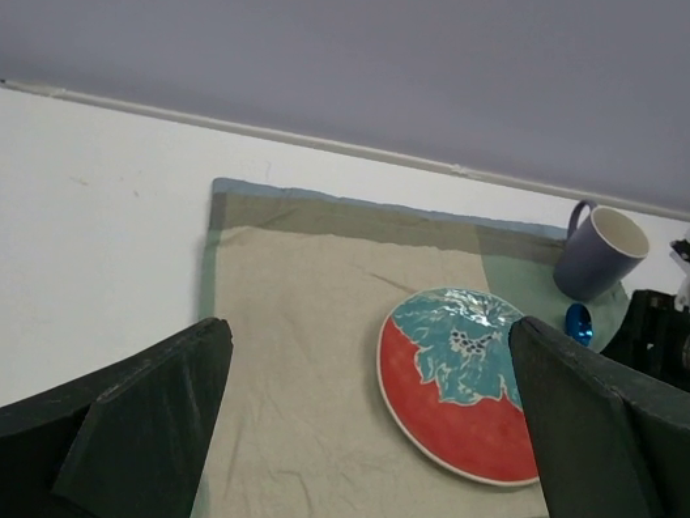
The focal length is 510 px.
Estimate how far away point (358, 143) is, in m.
0.727
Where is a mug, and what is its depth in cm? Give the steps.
Position in the image: (596, 253)
Edge pixels: (565, 245), (633, 267)
Apparent span = √((633 - 565)² + (267 - 245)²) = 71 px
True span ≈ 8.3 cm
Distance = focal length × true span / apparent span = 510 × 8.3 / 71 = 59.6 cm
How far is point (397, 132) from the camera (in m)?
0.719
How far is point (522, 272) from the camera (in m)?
0.644
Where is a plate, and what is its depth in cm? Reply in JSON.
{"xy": [459, 387], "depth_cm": 49.8}
